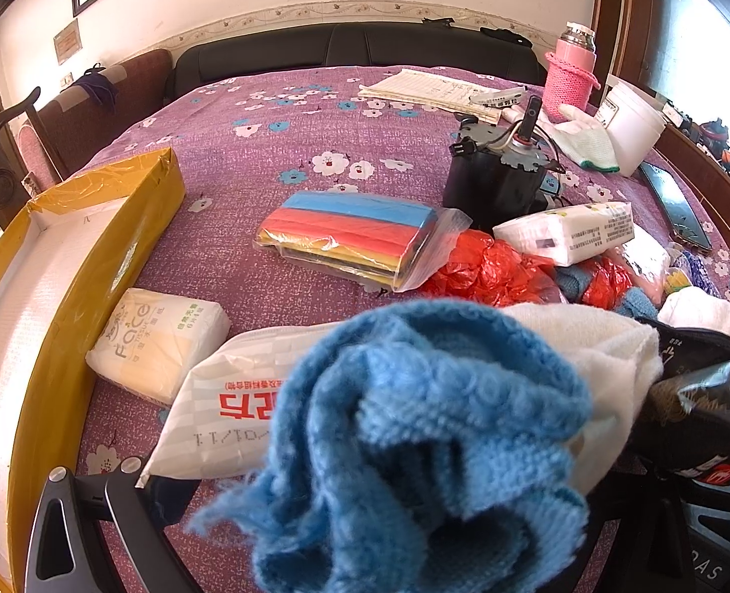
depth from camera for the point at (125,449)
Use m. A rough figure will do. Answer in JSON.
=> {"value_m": 0.09}
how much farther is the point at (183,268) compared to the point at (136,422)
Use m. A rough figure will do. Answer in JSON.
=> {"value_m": 0.06}
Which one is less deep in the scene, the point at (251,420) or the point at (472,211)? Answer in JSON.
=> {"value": "point at (251,420)"}
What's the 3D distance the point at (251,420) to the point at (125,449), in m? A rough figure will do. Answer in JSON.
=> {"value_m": 0.08}
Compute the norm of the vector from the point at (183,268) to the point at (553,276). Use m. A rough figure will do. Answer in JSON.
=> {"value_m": 0.19}
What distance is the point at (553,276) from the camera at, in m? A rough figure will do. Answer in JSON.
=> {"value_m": 0.12}
